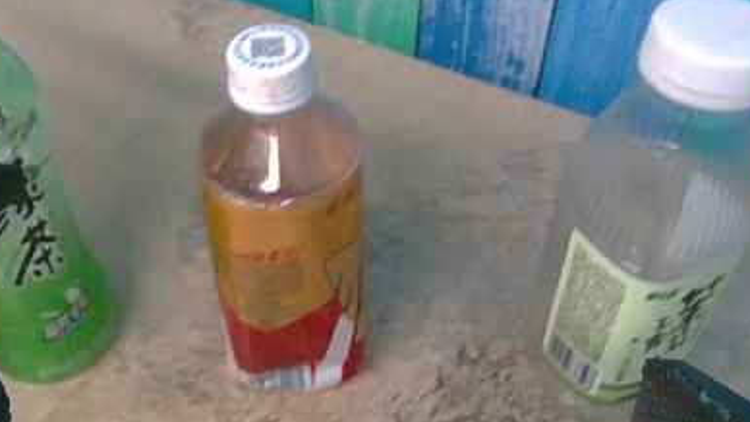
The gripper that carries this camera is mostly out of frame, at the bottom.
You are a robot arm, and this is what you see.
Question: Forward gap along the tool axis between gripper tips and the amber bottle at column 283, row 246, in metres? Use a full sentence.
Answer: Along the gripper's pointing direction, the amber bottle at column 283, row 246 lies ahead of the fingertips by 0.165 m.

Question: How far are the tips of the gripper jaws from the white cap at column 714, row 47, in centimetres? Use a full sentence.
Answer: The white cap at column 714, row 47 sits 18.2 cm from the gripper's fingertips.

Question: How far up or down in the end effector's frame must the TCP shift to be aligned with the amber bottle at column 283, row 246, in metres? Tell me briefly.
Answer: Shift 0.093 m down.

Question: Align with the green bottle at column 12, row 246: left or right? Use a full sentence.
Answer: To line up with the green bottle at column 12, row 246, the gripper must shift left.

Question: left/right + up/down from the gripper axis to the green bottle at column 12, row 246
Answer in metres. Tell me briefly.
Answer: Move 0.127 m left and 0.108 m down.

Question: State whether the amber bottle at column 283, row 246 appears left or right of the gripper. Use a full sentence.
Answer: The amber bottle at column 283, row 246 lies to the gripper's left.

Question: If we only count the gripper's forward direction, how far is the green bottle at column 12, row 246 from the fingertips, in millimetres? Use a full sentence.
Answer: The approach-axis offset between the TCP and the green bottle at column 12, row 246 is 185 mm.

